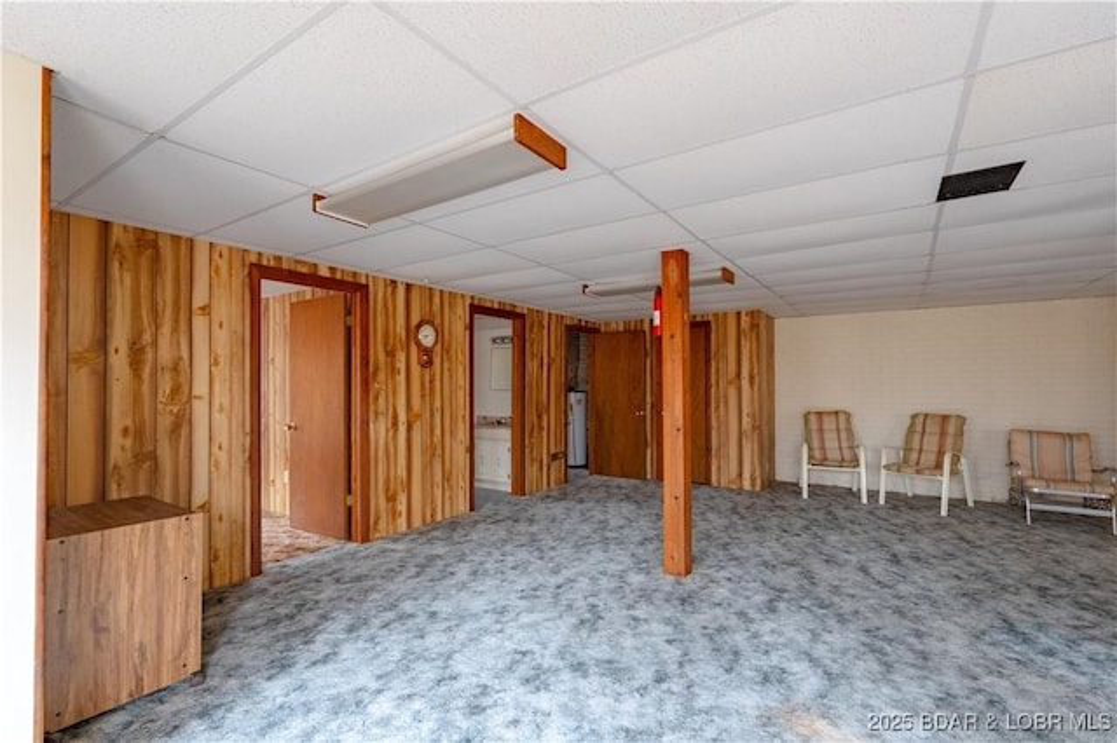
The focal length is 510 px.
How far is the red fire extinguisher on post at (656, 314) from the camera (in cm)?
376.0
